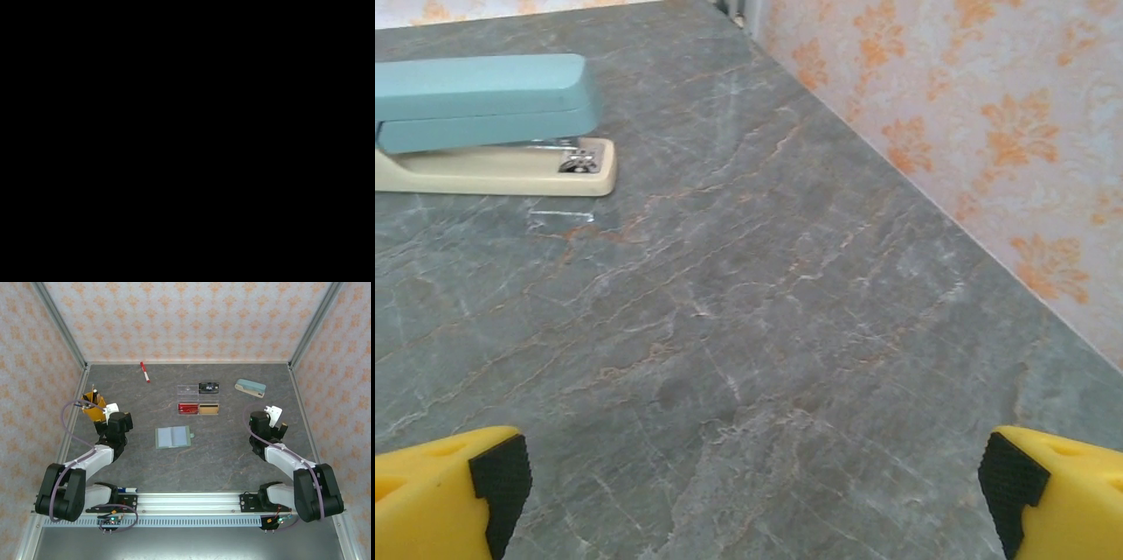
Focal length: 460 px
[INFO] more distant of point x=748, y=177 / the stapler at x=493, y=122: point x=748, y=177
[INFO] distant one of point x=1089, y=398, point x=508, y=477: point x=1089, y=398
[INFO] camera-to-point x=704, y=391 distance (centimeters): 19.3
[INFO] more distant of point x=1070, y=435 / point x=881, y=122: point x=881, y=122
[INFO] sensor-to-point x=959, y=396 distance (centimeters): 20.7
